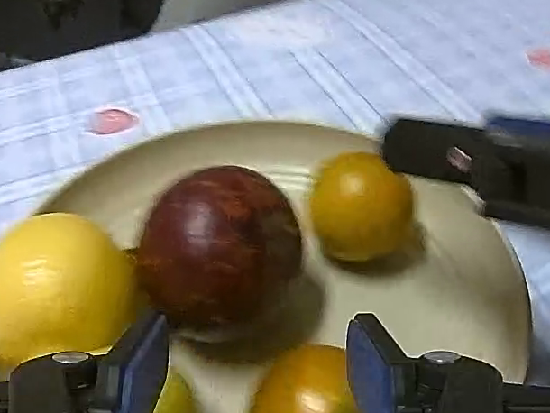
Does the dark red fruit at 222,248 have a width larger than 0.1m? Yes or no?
no
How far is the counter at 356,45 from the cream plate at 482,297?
approximately 0.209m
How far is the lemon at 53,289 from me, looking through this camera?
approximately 0.196m
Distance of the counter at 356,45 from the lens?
approximately 0.403m
